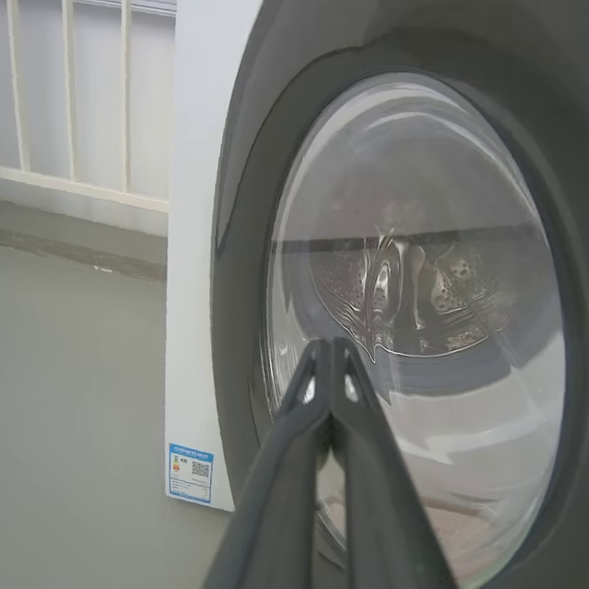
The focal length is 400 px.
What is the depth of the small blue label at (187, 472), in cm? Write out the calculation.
True size ≈ 7.0 cm
Opposite edges: (168, 472), (211, 474)
Size in pixels = √((211 − 168)² + (474 − 472)²) = 43 px
Distance = focal length × true size / size in pixels = 400 × 7.0 / 43 = 65.1 cm
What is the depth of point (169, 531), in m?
0.626
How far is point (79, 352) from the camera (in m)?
0.995
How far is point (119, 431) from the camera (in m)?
0.789
